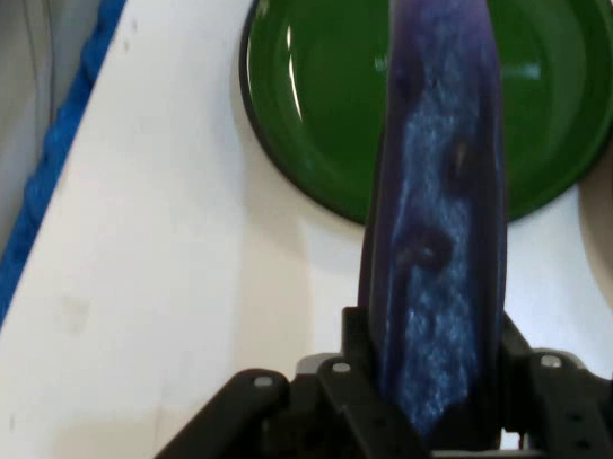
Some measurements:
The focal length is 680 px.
camera-to-surface at (202,283) distance ... 40.6 centimetres.
the surface at (139,58) distance from lens ... 44.1 centimetres.
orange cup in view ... NO.
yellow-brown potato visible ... NO.
which farther the surface at (79,290) vs the eggplant ... The surface at (79,290).
pixel of the green plate ... (320,90)
